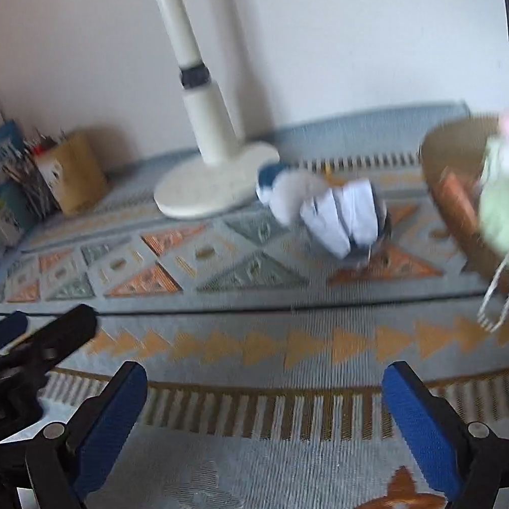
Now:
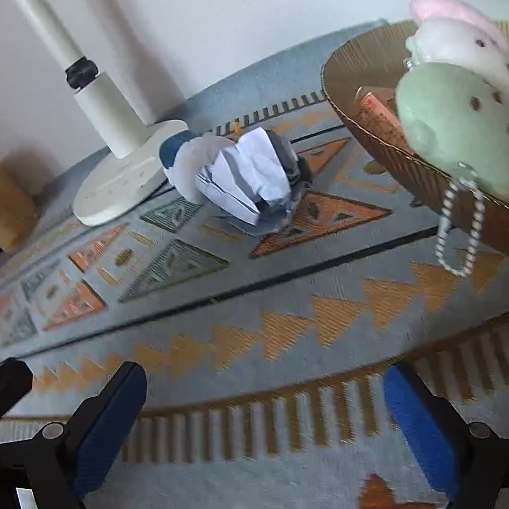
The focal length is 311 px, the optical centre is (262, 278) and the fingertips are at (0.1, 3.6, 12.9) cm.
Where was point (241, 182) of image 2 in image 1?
[342, 222]
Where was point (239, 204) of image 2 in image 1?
[336, 239]
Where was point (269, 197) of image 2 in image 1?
[360, 240]
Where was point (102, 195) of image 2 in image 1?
[187, 191]
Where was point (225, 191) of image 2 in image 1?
[327, 225]
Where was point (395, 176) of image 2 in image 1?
[461, 247]
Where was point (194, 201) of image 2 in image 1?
[286, 224]
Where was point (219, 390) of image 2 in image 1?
[286, 381]
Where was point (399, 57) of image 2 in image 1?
[473, 147]
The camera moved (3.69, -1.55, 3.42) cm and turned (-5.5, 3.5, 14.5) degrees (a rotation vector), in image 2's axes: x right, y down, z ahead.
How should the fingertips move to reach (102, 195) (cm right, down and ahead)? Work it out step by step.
In image 1: (187, 191)
Lens distortion: too large to triangulate
Depth by eye: about 28.1 cm
Right of the camera: about -16.4 cm
Down from the camera: about -8.5 cm
From the fingertips = (right, down, depth) - fingertips = (-16.4, -8.5, 28.1) - (0.1, 3.6, 12.9) = (-16.5, -12.1, 15.2) cm
Is that point where the fingertips would close? no
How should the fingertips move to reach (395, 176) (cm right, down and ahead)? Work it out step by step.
In image 1: (461, 247)
Lens distortion: too large to triangulate
Depth by eye: about 11.6 cm
Right of the camera: about 5.5 cm
Down from the camera: about -4.2 cm
From the fingertips = (right, down, depth) - fingertips = (5.5, -4.2, 11.6) - (0.1, 3.6, 12.9) = (5.4, -7.8, -1.3) cm
Is that point where the fingertips would close? no
